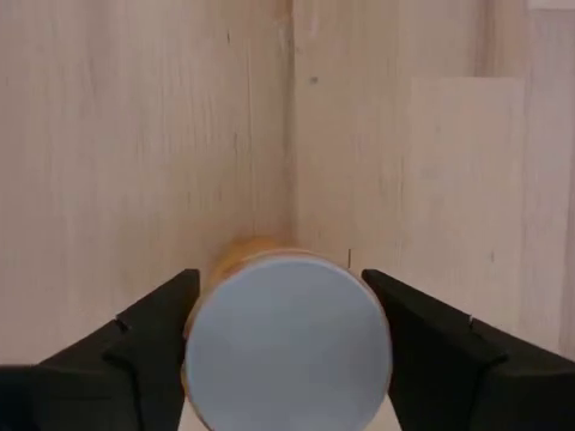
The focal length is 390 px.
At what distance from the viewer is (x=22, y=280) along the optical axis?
0.427 feet

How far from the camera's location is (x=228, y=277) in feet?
0.264

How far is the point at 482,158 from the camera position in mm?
159

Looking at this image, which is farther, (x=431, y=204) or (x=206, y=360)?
(x=431, y=204)

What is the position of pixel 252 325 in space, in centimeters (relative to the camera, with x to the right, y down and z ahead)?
(-0.8, 2.3, 8.1)

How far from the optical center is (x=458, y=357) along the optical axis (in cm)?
6.8

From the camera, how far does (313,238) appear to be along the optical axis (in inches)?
5.85

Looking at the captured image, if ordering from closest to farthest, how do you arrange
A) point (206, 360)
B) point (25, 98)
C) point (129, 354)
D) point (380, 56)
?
point (129, 354) → point (206, 360) → point (25, 98) → point (380, 56)

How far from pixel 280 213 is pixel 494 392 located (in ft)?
0.313

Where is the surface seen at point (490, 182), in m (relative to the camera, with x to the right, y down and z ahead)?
(0.079, -0.013, 0.160)

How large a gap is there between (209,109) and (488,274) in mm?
127

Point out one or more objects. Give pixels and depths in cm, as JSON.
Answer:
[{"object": "white cap", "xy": [286, 341], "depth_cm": 8.2}]

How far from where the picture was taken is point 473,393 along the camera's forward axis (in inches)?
2.55

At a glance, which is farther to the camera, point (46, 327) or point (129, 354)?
point (46, 327)

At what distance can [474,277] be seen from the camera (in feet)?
0.531

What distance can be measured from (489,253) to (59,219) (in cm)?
16.5

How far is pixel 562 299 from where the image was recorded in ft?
0.557

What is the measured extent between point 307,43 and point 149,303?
0.110 metres
